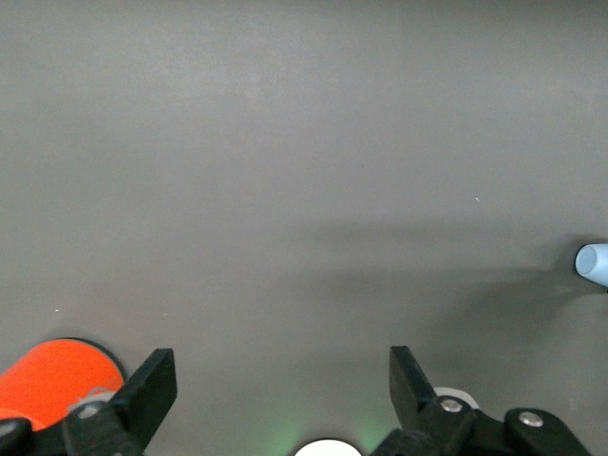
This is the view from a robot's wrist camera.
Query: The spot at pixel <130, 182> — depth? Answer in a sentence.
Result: The spot at pixel <130, 182> appears at a camera distance of 56.9 cm.
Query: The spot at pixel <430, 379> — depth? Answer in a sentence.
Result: The spot at pixel <430, 379> appears at a camera distance of 66.2 cm.
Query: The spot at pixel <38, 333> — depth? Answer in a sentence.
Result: The spot at pixel <38, 333> appears at a camera distance of 63.5 cm.
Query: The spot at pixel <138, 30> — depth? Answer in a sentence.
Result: The spot at pixel <138, 30> appears at a camera distance of 51.4 cm.
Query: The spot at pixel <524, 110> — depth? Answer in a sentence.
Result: The spot at pixel <524, 110> appears at a camera distance of 54.4 cm.
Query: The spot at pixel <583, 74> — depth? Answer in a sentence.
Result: The spot at pixel <583, 74> appears at a camera distance of 53.2 cm.
